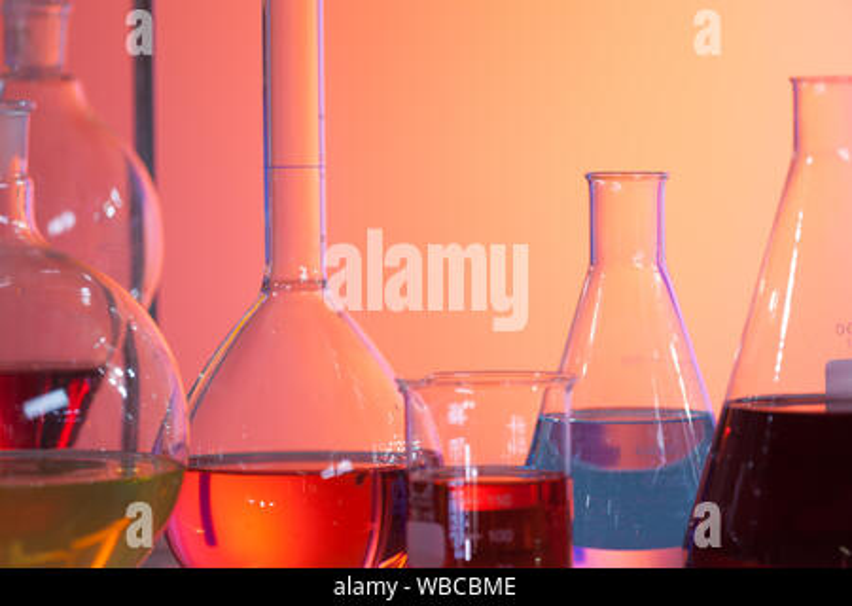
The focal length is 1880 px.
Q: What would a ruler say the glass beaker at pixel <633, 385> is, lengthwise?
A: 0.17 meters
